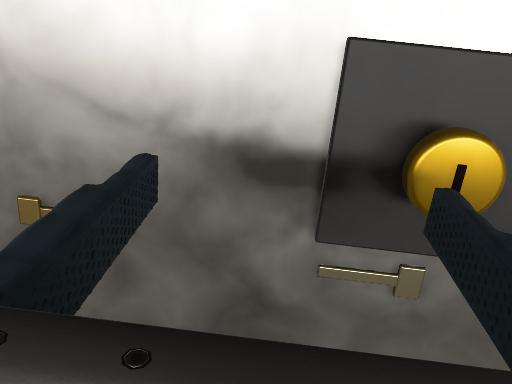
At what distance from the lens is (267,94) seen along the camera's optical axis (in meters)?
0.27

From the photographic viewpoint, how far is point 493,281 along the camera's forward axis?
141mm

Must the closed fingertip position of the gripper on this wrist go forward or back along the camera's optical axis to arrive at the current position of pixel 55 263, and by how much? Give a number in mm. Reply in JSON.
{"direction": "back", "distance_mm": 93}

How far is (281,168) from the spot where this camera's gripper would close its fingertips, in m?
0.08

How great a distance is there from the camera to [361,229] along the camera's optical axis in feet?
0.93

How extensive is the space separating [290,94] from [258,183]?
61mm

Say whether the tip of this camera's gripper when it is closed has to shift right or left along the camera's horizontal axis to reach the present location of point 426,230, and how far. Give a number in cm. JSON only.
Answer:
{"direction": "right", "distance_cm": 6.3}

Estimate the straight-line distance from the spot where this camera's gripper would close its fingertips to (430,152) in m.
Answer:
0.08

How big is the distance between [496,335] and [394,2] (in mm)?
185

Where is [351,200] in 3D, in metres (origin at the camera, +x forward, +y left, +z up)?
(0.277, -0.061, -0.005)

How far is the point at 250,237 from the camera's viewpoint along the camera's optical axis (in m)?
0.30

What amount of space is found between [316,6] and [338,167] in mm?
94

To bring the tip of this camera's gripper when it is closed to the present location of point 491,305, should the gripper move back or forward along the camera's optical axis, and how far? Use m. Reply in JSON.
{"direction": "back", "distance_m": 0.068}

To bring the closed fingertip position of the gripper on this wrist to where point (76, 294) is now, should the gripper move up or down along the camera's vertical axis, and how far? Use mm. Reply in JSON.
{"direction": "down", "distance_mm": 29}

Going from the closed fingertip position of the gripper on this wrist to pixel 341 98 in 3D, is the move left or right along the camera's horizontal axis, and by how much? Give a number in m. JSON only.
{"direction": "right", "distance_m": 0.033}

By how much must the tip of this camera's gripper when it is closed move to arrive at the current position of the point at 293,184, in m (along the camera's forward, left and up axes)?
(0.079, -0.007, 0.006)

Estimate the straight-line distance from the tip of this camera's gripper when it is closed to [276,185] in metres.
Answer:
0.08

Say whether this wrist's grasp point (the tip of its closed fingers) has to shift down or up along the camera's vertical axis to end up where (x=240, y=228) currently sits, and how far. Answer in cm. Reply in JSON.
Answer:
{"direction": "down", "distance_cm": 2.4}

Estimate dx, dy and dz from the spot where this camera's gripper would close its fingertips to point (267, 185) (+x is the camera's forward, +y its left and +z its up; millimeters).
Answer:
(80, 10, 5)

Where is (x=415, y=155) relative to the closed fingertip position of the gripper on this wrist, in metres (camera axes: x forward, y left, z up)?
(0.024, -0.068, 0.021)
